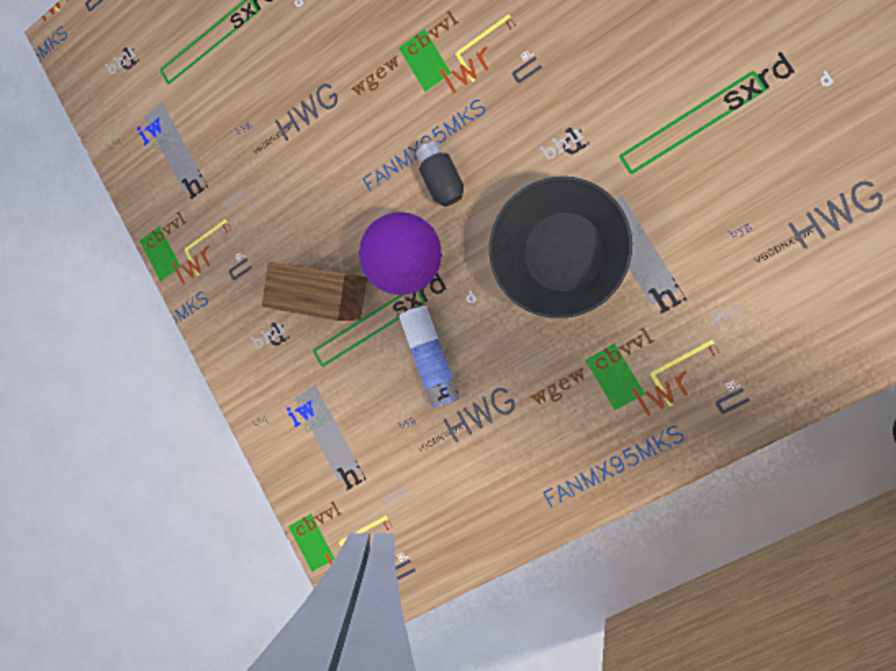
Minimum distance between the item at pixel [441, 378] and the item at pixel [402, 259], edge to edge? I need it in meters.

0.011

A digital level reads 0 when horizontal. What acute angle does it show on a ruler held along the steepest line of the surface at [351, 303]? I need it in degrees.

90

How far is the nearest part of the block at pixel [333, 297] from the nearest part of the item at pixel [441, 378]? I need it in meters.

0.033

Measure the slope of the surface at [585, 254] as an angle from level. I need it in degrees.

0

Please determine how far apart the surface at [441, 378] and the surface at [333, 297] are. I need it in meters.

0.093

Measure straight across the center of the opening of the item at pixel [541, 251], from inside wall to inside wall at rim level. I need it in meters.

0.085

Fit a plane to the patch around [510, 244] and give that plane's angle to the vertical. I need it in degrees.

26

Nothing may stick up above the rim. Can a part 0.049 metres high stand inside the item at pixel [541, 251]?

No.

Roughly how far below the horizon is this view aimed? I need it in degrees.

75

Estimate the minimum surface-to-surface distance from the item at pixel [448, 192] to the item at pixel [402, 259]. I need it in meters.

0.017

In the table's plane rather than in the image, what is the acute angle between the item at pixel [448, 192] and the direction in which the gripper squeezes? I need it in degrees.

62

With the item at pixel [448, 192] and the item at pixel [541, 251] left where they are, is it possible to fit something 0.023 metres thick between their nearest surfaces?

Yes.

